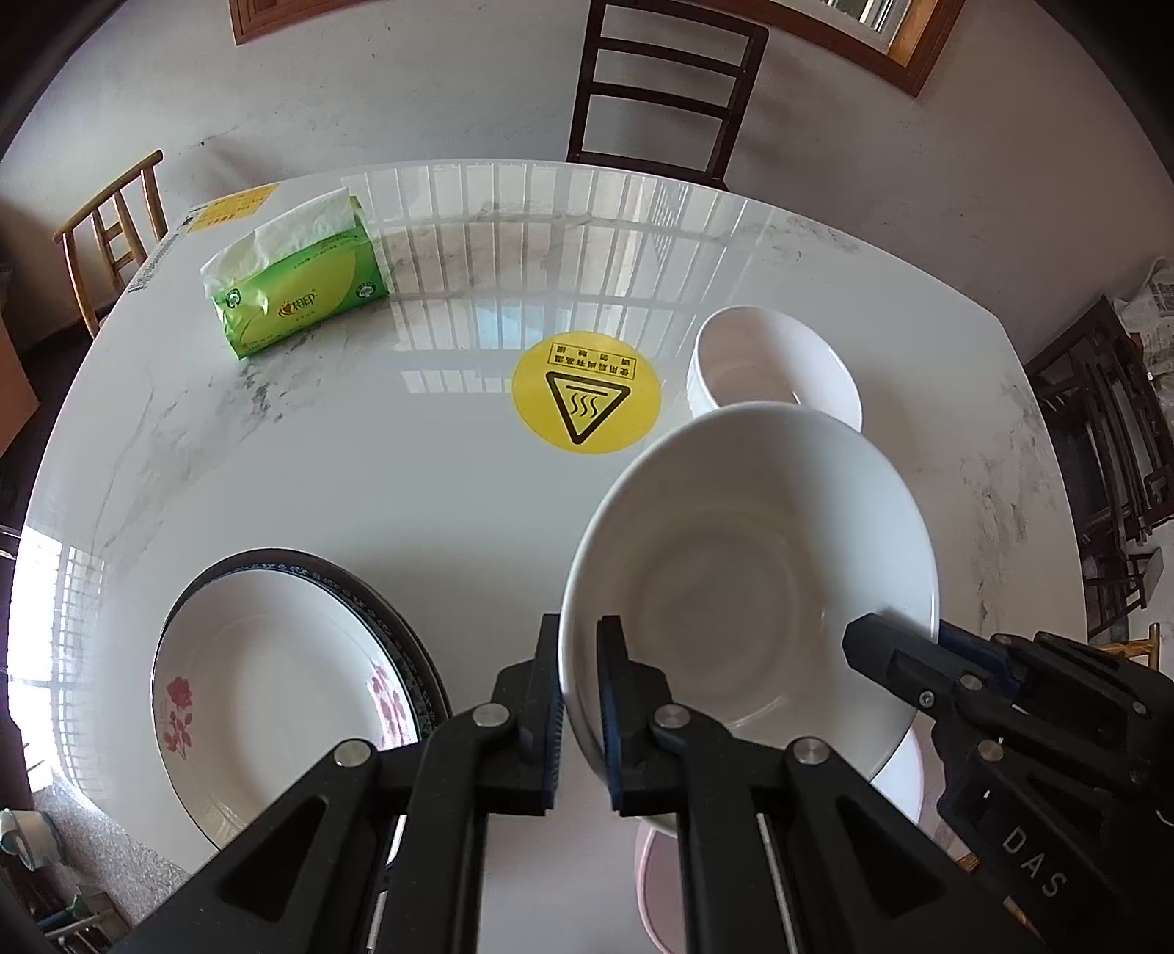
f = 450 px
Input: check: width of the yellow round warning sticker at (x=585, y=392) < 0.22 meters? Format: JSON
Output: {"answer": true}
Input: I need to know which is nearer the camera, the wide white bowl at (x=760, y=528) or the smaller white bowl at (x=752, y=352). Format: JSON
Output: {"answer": "wide white bowl"}
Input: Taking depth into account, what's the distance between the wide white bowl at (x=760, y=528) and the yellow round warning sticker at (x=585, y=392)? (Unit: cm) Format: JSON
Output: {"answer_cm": 17.8}
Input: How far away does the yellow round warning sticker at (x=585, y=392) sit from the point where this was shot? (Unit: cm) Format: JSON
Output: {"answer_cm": 29.1}
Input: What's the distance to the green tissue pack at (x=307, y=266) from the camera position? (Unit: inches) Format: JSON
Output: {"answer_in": 9.5}
